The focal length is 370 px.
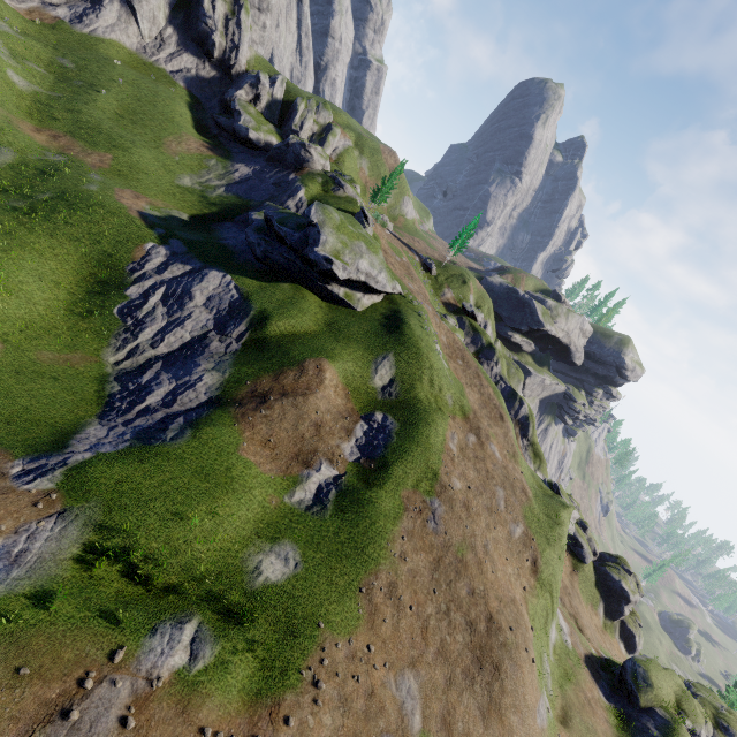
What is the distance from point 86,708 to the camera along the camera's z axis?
34.7 feet

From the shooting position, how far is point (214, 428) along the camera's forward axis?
21.8 metres

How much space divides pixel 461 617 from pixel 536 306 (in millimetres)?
60139

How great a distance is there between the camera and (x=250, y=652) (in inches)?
550

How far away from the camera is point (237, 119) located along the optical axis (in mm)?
52906

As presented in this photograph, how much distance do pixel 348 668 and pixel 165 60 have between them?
250 ft

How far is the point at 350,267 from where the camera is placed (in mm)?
35156

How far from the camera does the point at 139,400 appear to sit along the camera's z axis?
2398 centimetres

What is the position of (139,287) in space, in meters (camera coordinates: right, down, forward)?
(-19.12, -6.79, 30.83)

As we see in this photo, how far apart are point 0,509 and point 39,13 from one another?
6683cm

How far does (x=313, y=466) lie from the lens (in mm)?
23562

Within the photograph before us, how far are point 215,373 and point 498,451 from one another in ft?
82.6

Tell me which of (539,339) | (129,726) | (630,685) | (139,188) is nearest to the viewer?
(129,726)

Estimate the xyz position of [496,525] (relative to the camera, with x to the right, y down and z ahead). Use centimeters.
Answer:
(932, 1140, 2673)

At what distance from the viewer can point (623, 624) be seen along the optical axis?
44312mm

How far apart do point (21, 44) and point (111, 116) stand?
11763 mm

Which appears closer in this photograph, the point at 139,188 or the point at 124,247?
the point at 124,247

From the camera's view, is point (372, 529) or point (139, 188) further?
point (139, 188)

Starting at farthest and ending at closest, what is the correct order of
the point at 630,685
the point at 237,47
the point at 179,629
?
the point at 237,47 > the point at 630,685 > the point at 179,629

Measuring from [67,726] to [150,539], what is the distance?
6227 millimetres

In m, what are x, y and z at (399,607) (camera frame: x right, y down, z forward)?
(1.53, 12.01, 18.52)

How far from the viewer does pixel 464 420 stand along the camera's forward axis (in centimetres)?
3462

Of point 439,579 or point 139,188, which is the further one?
point 139,188
